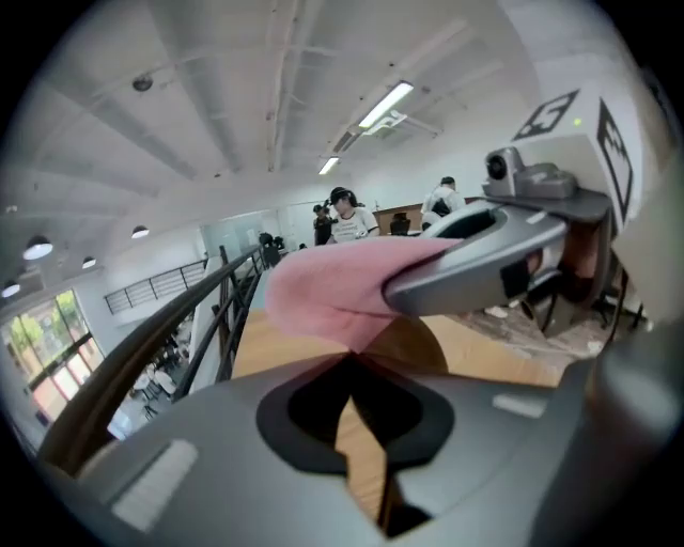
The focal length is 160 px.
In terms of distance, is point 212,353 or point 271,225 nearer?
point 212,353

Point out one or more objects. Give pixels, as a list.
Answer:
- bowl (428,342)

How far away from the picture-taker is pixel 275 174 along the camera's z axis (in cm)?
487.6

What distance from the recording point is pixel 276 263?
2.323 meters

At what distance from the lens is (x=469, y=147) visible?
6.804 ft

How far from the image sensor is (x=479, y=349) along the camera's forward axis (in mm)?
423

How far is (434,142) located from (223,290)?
6552 mm

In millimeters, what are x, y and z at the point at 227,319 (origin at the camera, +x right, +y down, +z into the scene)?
(-3080, 1217, 3516)

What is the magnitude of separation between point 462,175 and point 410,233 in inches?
67.16

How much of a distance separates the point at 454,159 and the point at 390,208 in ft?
7.509

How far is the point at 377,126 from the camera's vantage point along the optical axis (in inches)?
89.56

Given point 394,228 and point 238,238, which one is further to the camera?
point 238,238

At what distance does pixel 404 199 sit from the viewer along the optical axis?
3.958 metres

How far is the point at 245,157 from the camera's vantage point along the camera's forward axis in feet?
11.872

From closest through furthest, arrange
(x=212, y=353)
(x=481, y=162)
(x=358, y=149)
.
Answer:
(x=481, y=162)
(x=212, y=353)
(x=358, y=149)

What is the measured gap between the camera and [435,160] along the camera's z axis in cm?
282.8

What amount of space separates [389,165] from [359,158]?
1.127 m

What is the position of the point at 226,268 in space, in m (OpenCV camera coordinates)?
(-0.944, -0.033, 1.091)
